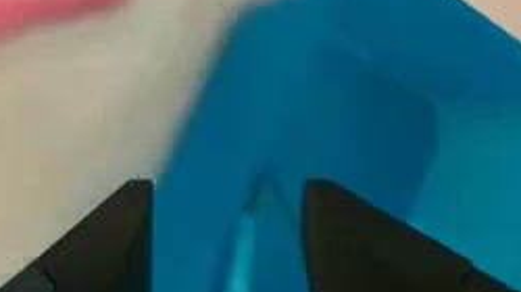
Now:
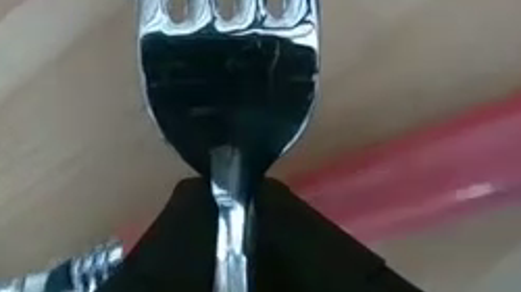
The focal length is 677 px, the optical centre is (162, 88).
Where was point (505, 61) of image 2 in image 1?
out of view
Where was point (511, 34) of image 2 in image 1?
out of view
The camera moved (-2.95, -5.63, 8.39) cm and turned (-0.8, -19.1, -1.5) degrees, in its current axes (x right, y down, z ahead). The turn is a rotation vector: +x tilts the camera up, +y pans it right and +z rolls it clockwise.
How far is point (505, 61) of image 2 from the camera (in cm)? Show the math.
In image 1: out of view, so can't triangulate
Estimated depth: about 12.5 cm
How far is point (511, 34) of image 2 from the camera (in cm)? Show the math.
In image 1: out of view, so can't triangulate
Estimated depth: about 12.5 cm
